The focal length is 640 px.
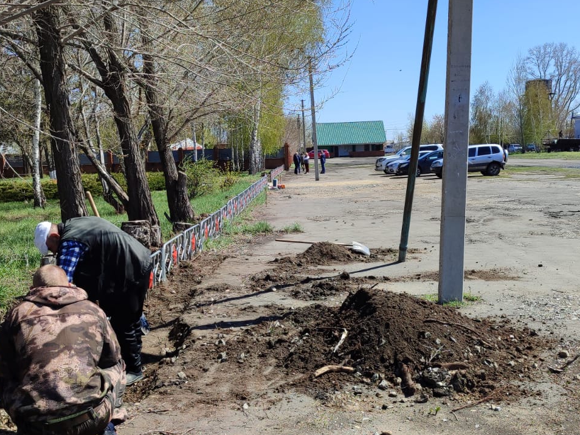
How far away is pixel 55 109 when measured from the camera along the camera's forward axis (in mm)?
9670

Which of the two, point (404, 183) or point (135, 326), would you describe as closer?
point (135, 326)

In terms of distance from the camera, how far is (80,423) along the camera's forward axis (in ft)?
11.8

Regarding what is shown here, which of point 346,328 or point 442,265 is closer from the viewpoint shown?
point 346,328

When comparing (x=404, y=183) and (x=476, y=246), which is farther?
(x=404, y=183)

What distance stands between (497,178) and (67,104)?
27437mm

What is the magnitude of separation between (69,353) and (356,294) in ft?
10.1

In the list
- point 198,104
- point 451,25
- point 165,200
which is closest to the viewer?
point 451,25

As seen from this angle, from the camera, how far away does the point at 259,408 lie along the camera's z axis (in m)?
4.60

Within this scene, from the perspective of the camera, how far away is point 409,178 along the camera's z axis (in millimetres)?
8833

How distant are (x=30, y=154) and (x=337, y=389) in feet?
88.7

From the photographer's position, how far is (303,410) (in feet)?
14.8

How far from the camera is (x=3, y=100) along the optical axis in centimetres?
1323

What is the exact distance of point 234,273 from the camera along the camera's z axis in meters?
9.80

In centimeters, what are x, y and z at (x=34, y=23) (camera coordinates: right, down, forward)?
(-326, -248, 869)

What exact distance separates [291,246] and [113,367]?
8.60 m

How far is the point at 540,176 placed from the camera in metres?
32.8

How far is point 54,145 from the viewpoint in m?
9.84

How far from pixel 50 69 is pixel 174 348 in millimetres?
5224

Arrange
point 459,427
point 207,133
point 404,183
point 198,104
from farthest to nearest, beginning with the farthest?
point 207,133 > point 404,183 > point 198,104 > point 459,427

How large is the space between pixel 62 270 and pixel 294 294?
13.6ft

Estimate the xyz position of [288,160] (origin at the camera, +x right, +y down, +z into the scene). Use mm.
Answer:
(-82, -6035, 69544)

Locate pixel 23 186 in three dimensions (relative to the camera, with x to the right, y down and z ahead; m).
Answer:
(-12.72, -1.43, 31.75)
